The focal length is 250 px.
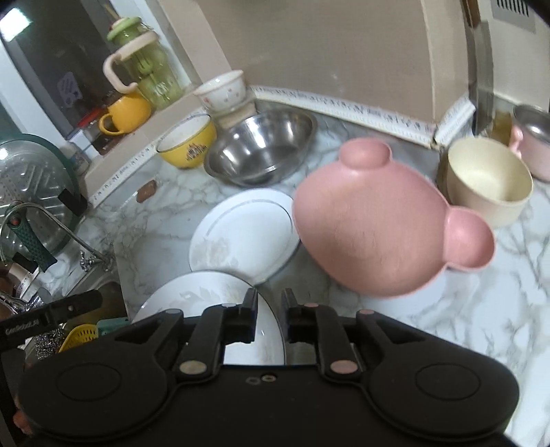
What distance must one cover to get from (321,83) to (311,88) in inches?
1.25

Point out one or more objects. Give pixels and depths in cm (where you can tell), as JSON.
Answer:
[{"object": "pink cup", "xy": [531, 140]}, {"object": "steel bowl", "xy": [261, 147], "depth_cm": 46.0}, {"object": "yellow bowl", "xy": [187, 143], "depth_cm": 44.0}, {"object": "pink bear-shaped plate", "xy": [378, 220], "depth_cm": 28.1}, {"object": "beige bowl", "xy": [488, 179]}, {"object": "smaller white plate", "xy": [243, 234], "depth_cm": 34.8}]

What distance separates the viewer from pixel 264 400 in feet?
0.15

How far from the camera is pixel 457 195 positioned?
22.6cm

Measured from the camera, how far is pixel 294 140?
425 millimetres

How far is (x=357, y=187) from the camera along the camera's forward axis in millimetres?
318

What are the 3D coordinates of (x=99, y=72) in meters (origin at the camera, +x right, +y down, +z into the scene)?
(-0.419, -0.398, 0.432)

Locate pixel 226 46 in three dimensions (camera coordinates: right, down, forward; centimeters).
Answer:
(-9.7, -42.3, 46.2)

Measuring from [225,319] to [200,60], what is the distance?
1.965ft

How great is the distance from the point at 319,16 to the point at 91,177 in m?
0.55

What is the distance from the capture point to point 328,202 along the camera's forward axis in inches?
12.45

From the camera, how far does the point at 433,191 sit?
0.24 m

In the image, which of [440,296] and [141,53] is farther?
[141,53]

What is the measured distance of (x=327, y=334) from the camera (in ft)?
0.24

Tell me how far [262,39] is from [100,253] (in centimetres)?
52.1

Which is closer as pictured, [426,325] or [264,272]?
[426,325]

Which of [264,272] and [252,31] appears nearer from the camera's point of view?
[264,272]

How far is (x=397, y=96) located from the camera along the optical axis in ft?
0.84
